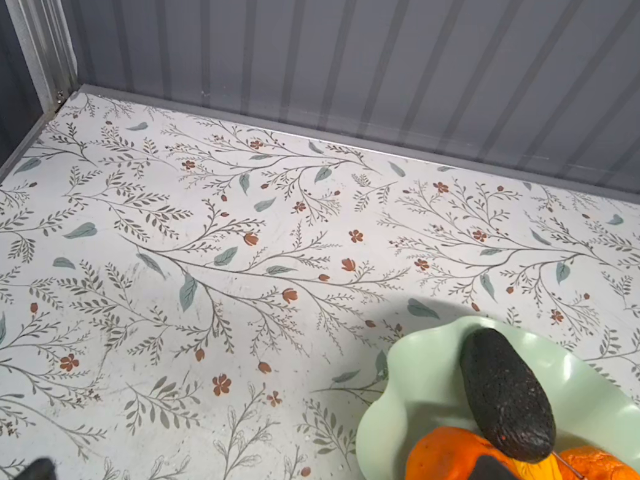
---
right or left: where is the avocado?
Right
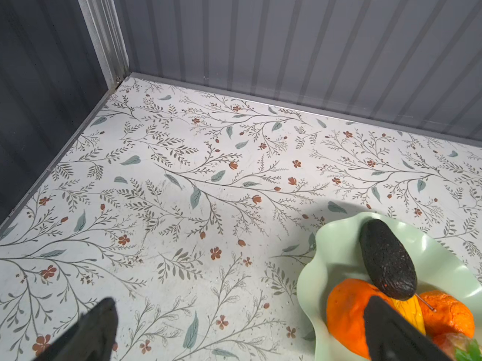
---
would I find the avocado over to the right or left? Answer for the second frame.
Right
